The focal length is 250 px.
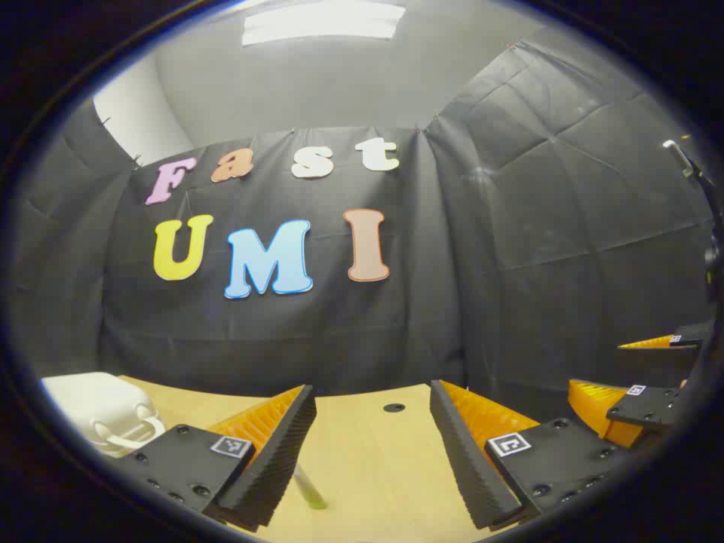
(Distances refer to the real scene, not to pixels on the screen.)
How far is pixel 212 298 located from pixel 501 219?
0.97 metres

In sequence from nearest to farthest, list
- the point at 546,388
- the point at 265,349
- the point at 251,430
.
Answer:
the point at 251,430 → the point at 546,388 → the point at 265,349

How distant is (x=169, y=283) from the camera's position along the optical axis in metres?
0.70

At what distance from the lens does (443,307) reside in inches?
27.23

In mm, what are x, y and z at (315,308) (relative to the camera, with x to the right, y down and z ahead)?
(-141, 128, 703)

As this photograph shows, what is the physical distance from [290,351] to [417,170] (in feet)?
2.59

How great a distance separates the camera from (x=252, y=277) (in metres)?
0.70

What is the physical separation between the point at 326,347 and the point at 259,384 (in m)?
0.30

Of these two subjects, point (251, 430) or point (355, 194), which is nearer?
point (251, 430)

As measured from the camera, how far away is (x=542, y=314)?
493 millimetres

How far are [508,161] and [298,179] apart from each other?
0.69 metres

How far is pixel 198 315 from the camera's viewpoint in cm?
69.3

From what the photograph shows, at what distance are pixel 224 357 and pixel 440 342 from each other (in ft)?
2.40

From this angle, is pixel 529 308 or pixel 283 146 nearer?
pixel 529 308

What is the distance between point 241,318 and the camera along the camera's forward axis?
0.69 metres

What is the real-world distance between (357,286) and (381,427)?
454 mm

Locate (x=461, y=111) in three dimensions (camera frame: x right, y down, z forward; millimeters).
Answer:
(368, -700, 657)

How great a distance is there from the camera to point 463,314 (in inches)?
27.46

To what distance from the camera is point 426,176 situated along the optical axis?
72.7cm

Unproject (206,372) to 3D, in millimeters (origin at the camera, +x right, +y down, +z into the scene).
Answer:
(-590, 423, 681)

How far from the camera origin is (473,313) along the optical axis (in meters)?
0.67

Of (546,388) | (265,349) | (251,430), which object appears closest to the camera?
(251,430)

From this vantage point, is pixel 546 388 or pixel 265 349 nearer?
pixel 546 388
